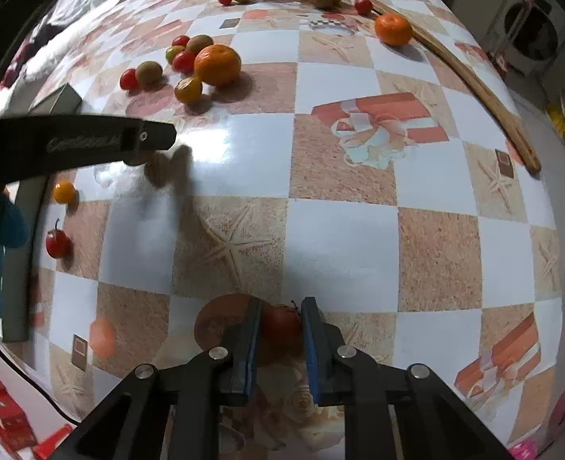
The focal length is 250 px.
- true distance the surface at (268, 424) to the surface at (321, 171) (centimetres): 15.3
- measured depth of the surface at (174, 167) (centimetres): 15.5
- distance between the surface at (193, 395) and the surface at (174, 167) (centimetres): 14.4
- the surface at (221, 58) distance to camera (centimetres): 14.5
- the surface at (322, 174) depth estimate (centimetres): 14.6
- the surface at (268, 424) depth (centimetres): 10.6
